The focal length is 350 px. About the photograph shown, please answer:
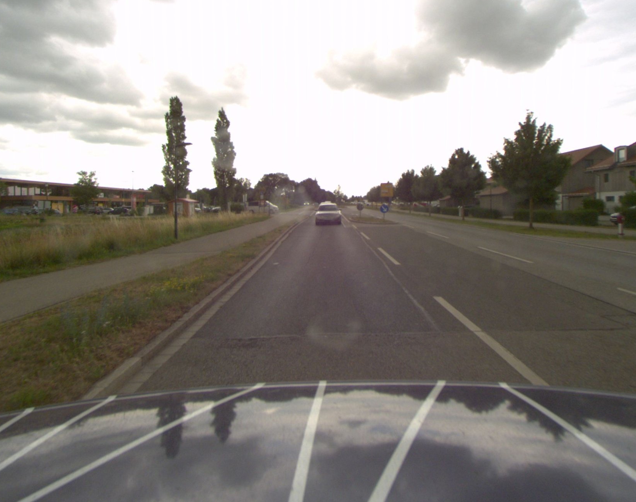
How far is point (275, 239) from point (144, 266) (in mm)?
5850

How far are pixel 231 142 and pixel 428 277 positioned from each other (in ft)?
155

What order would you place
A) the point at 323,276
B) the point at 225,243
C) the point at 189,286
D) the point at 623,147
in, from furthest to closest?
the point at 623,147 → the point at 225,243 → the point at 323,276 → the point at 189,286

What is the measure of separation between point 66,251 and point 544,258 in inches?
525

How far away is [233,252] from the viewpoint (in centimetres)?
1126

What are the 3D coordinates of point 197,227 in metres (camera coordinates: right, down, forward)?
(-6.39, -1.31, 18.68)

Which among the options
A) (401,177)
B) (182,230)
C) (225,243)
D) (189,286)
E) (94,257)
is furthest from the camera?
(401,177)

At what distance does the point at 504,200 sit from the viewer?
39127 mm

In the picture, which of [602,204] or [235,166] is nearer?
[602,204]

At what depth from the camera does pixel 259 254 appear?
9.33 m

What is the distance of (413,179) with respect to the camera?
5513cm

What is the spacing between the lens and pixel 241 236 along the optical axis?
17532 millimetres

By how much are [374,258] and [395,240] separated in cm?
472

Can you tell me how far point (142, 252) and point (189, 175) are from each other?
43.4 m

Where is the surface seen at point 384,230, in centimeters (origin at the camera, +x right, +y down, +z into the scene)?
(368, -118, 1935)

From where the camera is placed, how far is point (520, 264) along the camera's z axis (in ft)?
29.5

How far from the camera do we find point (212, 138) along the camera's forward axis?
48425 millimetres

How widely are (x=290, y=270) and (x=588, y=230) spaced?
74.2 feet

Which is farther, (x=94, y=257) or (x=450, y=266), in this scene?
(x=94, y=257)

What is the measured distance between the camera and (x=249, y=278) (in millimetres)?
8019

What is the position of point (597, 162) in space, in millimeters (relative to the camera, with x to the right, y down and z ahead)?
(41582, -13164, 50204)

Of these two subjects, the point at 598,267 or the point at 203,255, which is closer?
the point at 598,267

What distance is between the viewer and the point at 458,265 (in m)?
8.96
